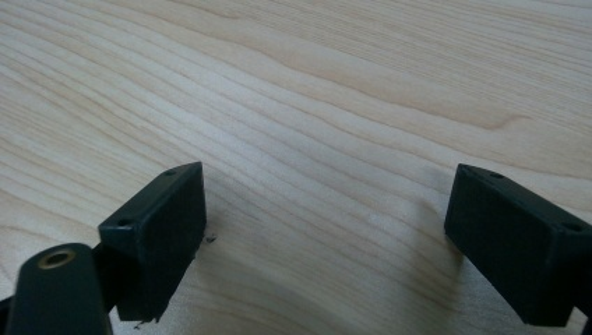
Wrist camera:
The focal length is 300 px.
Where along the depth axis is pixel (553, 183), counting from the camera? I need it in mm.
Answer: 109
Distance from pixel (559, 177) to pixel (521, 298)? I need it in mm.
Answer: 70
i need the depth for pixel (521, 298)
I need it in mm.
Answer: 65
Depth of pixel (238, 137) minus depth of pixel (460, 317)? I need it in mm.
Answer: 29
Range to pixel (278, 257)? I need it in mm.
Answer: 98
